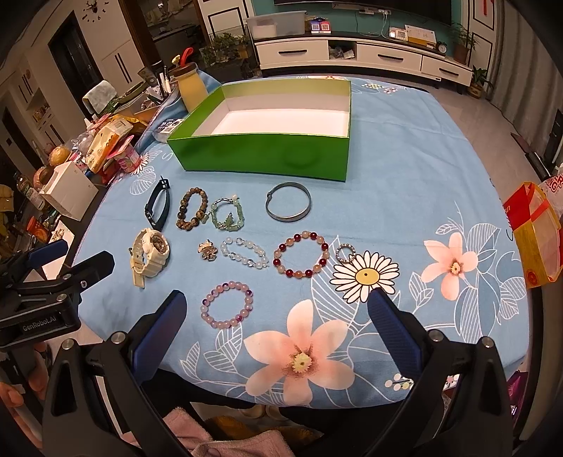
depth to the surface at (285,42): 127.3 centimeters.
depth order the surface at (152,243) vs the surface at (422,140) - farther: The surface at (422,140).
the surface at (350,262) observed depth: 22.4 centimeters.
